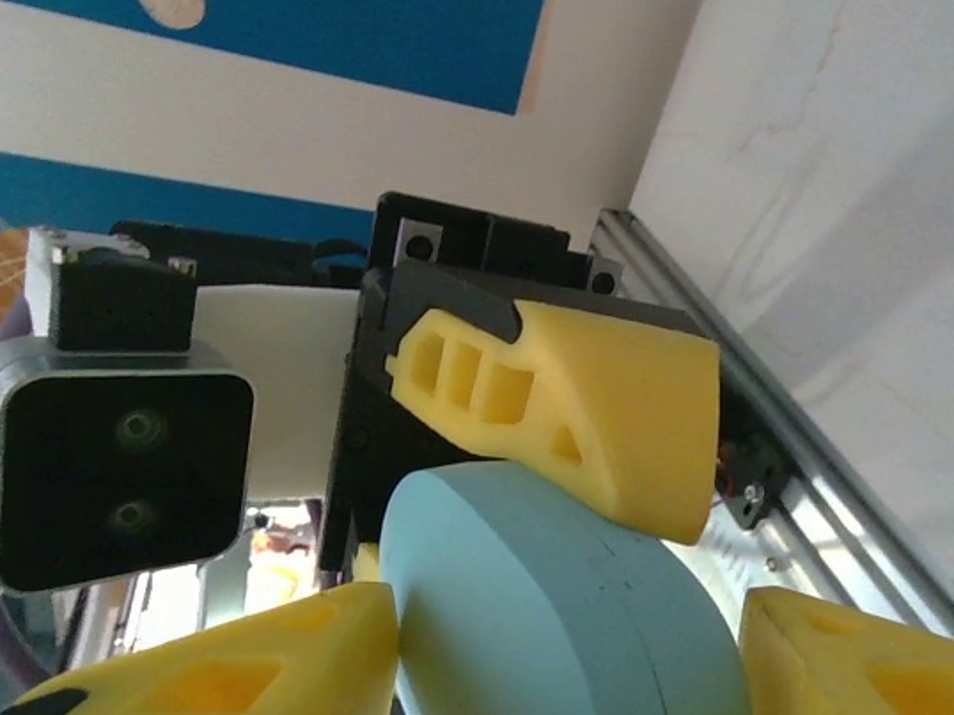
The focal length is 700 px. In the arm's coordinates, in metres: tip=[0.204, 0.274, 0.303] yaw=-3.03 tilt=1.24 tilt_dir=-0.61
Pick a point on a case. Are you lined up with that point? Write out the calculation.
Case: pixel (547, 650)
Where the gripper would land if lowered vertically: (570, 615)
Offset right in the picture ~ 0.017 m (as if seen from straight overhead; perspective puts the point's pixel left of the landing spot)
Offset up in the picture ~ -0.001 m
Picture right, in the arm's axes = (cos(yaw), sin(yaw)) = (cos(-3.03), sin(-3.03)) = (-0.994, -0.111)
Picture up, in the arm's axes = (-sin(yaw), cos(yaw)) = (0.111, -0.994)
Move = offset right * picture right + offset up * picture up = 0.017 * (-0.994, -0.111) + (-0.001) * (0.111, -0.994) = (-0.017, -0.001) m
New position = tip + move = (0.204, 0.274) + (-0.017, -0.001) = (0.187, 0.273) m
Distance to move = sqrt((-0.017)**2 + (-0.001)**2) = 0.017 m
Lined up (within 0.02 m)? 0.017 < 0.02, so yes
